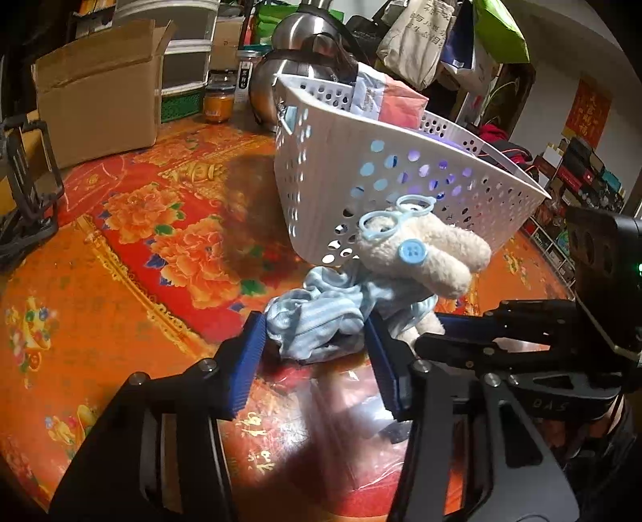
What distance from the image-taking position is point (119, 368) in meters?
0.10

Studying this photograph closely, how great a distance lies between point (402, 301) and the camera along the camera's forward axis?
113 millimetres

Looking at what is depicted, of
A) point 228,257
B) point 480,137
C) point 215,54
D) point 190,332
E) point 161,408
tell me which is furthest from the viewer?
point 480,137

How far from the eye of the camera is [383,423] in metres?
0.12

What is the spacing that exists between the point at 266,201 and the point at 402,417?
0.752ft

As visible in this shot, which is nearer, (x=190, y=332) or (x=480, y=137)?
(x=190, y=332)

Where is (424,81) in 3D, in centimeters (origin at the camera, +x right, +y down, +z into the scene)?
(38.8, -60.4, 64.8)

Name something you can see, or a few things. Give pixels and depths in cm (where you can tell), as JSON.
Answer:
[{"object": "cream plush toy", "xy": [425, 257], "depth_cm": 9.9}, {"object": "white perforated basket", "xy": [401, 161], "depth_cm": 11.9}, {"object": "cardboard box", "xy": [100, 92]}]

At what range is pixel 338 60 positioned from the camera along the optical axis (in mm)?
313

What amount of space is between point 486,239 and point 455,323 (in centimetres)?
11.4

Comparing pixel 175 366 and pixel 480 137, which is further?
pixel 480 137

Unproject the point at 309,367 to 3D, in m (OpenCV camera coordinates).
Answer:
(-0.003, 0.070, 0.141)

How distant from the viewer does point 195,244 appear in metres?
0.19

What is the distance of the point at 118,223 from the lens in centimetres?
18.1

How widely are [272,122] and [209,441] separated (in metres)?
0.43

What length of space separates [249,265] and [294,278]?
0.04m

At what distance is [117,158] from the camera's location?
258mm

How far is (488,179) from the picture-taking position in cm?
13.6
